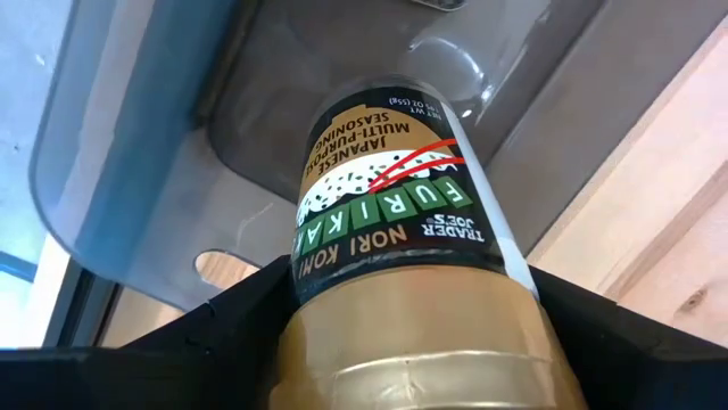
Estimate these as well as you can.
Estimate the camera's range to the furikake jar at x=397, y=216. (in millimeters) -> The furikake jar at x=397, y=216 sits about 77 mm away.
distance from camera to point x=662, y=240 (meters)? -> The camera is 0.188 m from point x=662, y=240.
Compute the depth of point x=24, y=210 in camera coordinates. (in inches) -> The depth is 6.9 in.
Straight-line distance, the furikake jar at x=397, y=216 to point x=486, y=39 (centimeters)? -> About 11.4 cm.
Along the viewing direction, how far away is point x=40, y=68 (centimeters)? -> 15.4 cm or so.
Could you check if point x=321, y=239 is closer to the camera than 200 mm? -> Yes.
